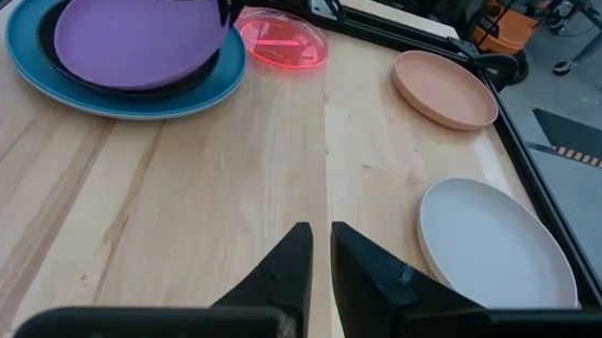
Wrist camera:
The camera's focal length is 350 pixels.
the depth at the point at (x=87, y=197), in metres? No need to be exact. 0.30 m, roughly.
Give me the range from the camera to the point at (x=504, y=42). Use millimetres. 2727 mm, roughly.
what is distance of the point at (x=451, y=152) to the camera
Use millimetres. Roughly 505 mm.
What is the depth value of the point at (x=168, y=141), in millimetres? About 362 mm from the camera.
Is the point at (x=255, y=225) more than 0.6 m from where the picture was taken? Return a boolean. False
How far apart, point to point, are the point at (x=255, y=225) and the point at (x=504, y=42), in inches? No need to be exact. 120 in
